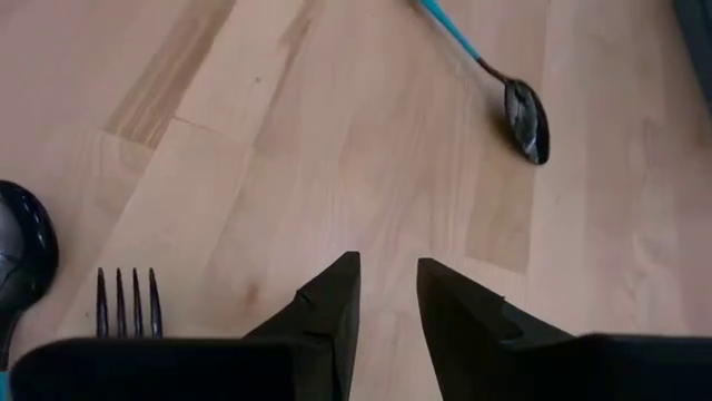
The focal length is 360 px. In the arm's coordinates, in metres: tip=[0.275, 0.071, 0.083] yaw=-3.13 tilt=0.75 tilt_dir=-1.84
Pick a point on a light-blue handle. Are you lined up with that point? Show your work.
Light-blue handle: at (448, 26)
Going straight down, the gripper lands at: (334, 295)
Gap right in the image ~ 0.076 m
Gap up in the image ~ 0.193 m
Image right, in the arm's axes = (cos(yaw), sin(yaw)) = (cos(-3.13), sin(-3.13)) = (-1.000, -0.012)
Image up, in the arm's axes = (-sin(yaw), cos(yaw)) = (0.012, -1.000)
Move = gap right * image right + gap up * image up = 0.076 * (-1.000, -0.012) + 0.193 * (0.012, -1.000) = (-0.074, -0.194) m
New position = tip + move = (0.275, 0.071) + (-0.074, -0.194) = (0.201, -0.123) m
Length of the move = sqrt((-0.074)**2 + (-0.194)**2) = 0.208 m
Lined up (within 0.02 m)? 0.208 >= 0.02, so no
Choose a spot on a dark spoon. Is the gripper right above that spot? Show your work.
Dark spoon: at (28, 238)
Going straight down, the gripper lands at: (334, 295)
Gap right in the image ~ -0.133 m
Gap up in the image ~ 0.015 m
Image right, in the arm's axes = (cos(yaw), sin(yaw)) = (cos(-3.13), sin(-3.13)) = (-1.000, -0.012)
Image up, in the arm's axes = (-sin(yaw), cos(yaw)) = (0.012, -1.000)
Move = gap right * image right + gap up * image up = -0.133 * (-1.000, -0.012) + 0.015 * (0.012, -1.000) = (0.133, -0.013) m
New position = tip + move = (0.275, 0.071) + (0.133, -0.013) = (0.408, 0.058) m
Length of the move = sqrt(0.133**2 + (-0.013)**2) = 0.134 m
Lined up (within 0.02 m)? 0.134 >= 0.02, so no
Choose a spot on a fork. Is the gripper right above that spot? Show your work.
Fork: at (102, 306)
Going straight down, the gripper lands at: (334, 295)
Gap right in the image ~ -0.106 m
Gap up in the image ~ -0.010 m
Image right, in the arm's axes = (cos(yaw), sin(yaw)) = (cos(-3.13), sin(-3.13)) = (-1.000, -0.012)
Image up, in the arm's axes = (-sin(yaw), cos(yaw)) = (0.012, -1.000)
Move = gap right * image right + gap up * image up = -0.106 * (-1.000, -0.012) + (-0.010) * (0.012, -1.000) = (0.106, 0.011) m
New position = tip + move = (0.275, 0.071) + (0.106, 0.011) = (0.381, 0.082) m
Length of the move = sqrt(0.106**2 + 0.011**2) = 0.107 m
Lined up (within 0.02 m)? 0.107 >= 0.02, so no
